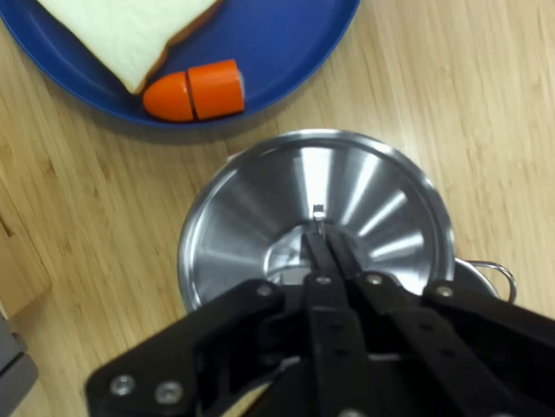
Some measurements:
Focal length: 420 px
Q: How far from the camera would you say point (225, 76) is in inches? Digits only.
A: 10.3
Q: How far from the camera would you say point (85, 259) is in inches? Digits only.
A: 11.9
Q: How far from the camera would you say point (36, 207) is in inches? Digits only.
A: 11.6
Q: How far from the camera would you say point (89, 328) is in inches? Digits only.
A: 12.2
